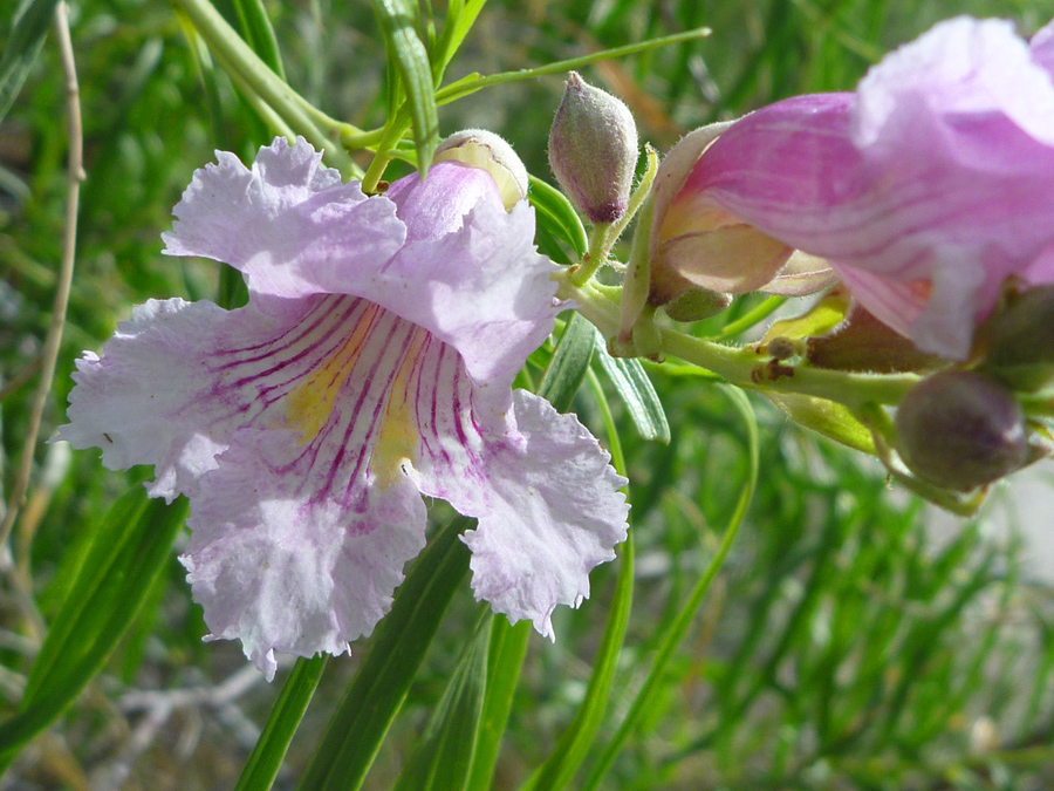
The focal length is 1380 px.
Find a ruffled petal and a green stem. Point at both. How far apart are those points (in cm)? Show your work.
Ruffled petal: pixel (515, 488), depth ~ 8.8 cm
Green stem: pixel (745, 359), depth ~ 8.5 cm
Offset across the image ~ 1.6 cm
Depth offset = 8.8 - 8.5 = 0.3 cm
Total distance = sqrt(offset across the image**2 + depth offset**2) = sqrt(1.6**2 + 0.3**2) = 1.6 cm
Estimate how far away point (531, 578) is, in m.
0.087
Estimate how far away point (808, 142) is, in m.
0.079
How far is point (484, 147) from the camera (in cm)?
9.4
